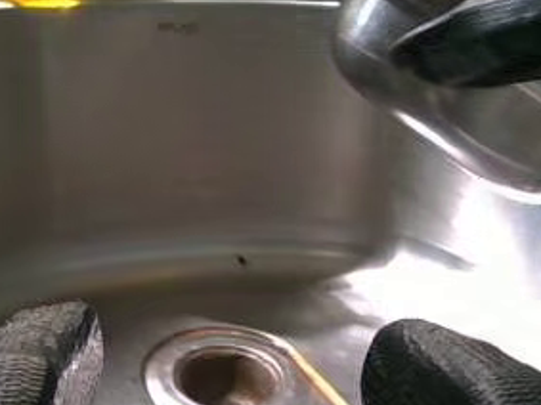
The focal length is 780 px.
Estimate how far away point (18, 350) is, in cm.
8.5
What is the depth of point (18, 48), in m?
0.49
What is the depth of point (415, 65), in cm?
26.6
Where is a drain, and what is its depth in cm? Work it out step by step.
Location: (209, 375)
Endpoints: (146, 380), (299, 380)
Apparent size = 299 - 146 = 153 px
True size ≈ 9.7 cm
Distance = focal length × true size / apparent size = 780 × 9.7 / 153 = 49.5 cm
